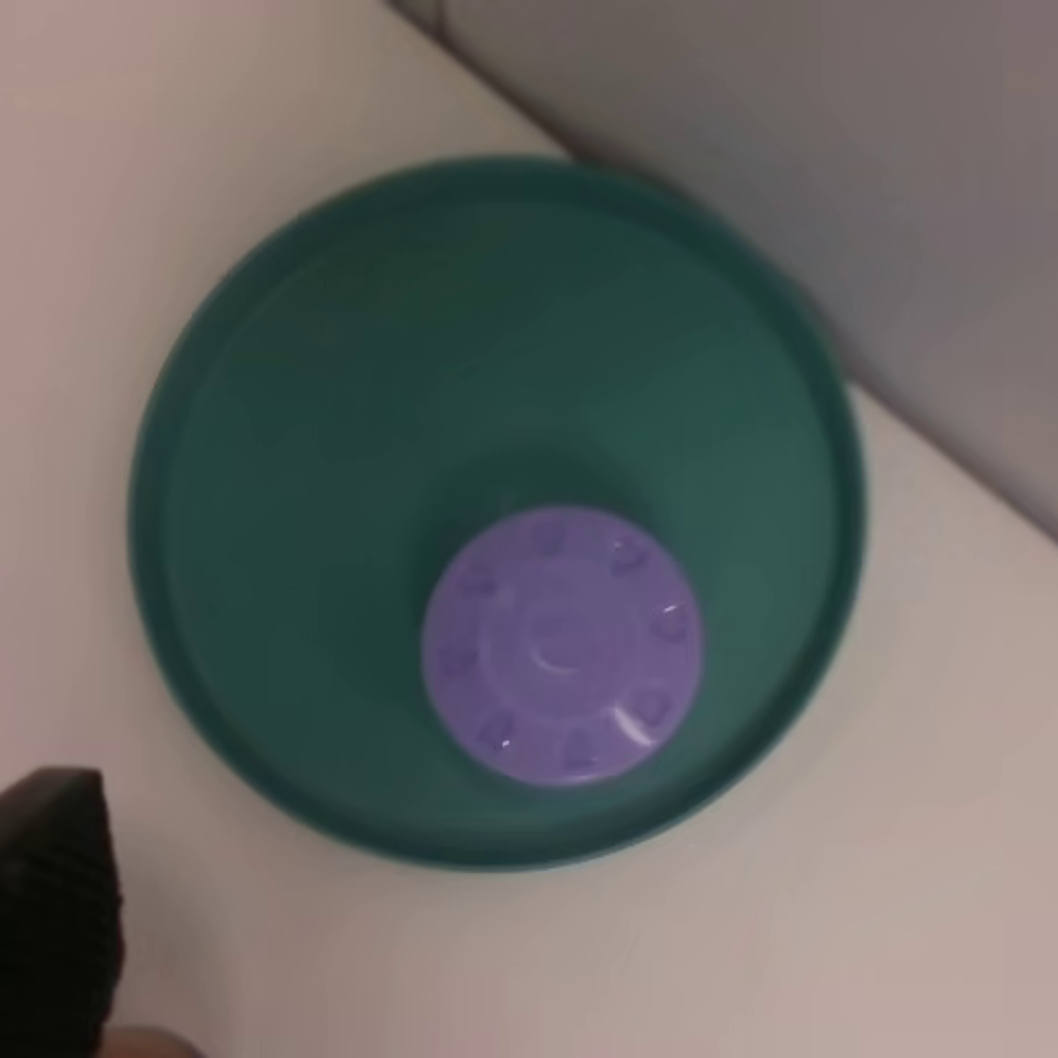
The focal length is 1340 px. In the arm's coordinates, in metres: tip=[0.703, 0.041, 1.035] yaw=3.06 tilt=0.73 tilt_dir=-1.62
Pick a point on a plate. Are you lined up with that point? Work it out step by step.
Plate: pixel (296, 441)
Where the gripper would land if it went straight down: (583, 953)
Error right in the picture ≈ -0.090 m
Error up in the picture ≈ 0.152 m
Picture right, in the arm's axes = (cos(yaw), sin(yaw)) = (cos(3.06), sin(3.06)) = (-0.997, 0.082)
Picture up, in the arm's axes = (-sin(yaw), cos(yaw)) = (-0.082, -0.997)
Move = error right * picture right + error up * picture up = -0.090 * (-0.997, 0.082) + 0.152 * (-0.082, -0.997) = (0.077, -0.159) m
Target = tip + move = (0.703, 0.041) + (0.077, -0.159) = (0.780, -0.118) m
Distance to move = sqrt(0.077^2 + (-0.159)^2) = 0.177 m
Lined up (within 0.02 m)? 0.177 >= 0.02, so no
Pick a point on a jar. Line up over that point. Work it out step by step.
Jar: pixel (560, 644)
Where the gripper would land if it went straight down: (583, 953)
Error right in the picture ≈ -0.007 m
Error up in the picture ≈ 0.083 m
Picture right, in the arm's axes = (cos(yaw), sin(yaw)) = (cos(3.06), sin(3.06)) = (-0.997, 0.082)
Picture up, in the arm's axes = (-sin(yaw), cos(yaw)) = (-0.082, -0.997)
Move = error right * picture right + error up * picture up = -0.007 * (-0.997, 0.082) + 0.083 * (-0.082, -0.997) = (0.000, -0.083) m
Target = tip + move = (0.703, 0.041) + (0.000, -0.083) = (0.703, -0.042) m
Distance to move = sqrt(0.000^2 + (-0.083)^2) = 0.083 m
Lined up before the move (within 0.02 m)? 0.083 >= 0.02, so no
